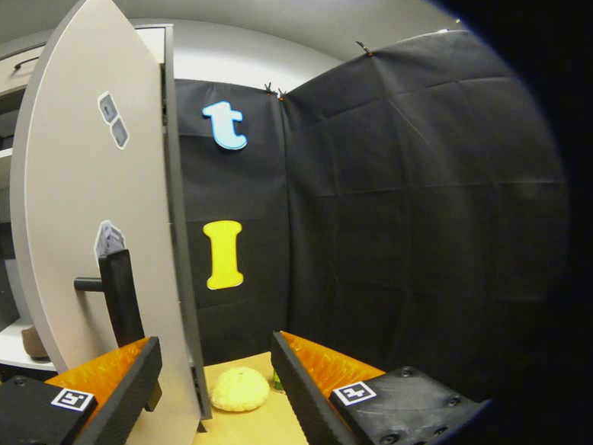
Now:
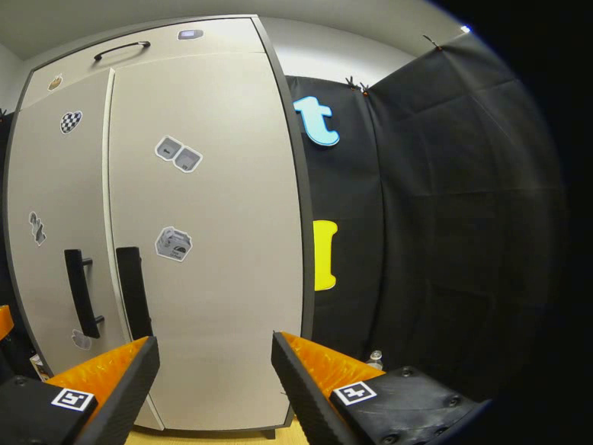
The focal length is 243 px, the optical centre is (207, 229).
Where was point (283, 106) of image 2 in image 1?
[164, 113]
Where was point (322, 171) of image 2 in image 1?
[224, 174]
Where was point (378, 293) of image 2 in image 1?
[288, 288]
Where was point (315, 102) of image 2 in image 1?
[227, 107]
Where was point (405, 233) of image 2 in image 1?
[311, 231]
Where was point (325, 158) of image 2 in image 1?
[229, 161]
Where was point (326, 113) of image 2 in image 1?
[237, 117]
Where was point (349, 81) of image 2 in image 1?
[267, 86]
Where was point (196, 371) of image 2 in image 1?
hidden
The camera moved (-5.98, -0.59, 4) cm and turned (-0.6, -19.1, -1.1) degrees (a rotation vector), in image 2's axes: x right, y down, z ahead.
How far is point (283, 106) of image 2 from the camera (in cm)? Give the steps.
Same point in image 1: (164, 113)
Lens distortion: too large to triangulate
Estimated depth ≈ 30.7 cm
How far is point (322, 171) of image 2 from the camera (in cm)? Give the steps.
Same point in image 1: (224, 174)
Lens distortion: too large to triangulate
Estimated depth ≈ 93.8 cm
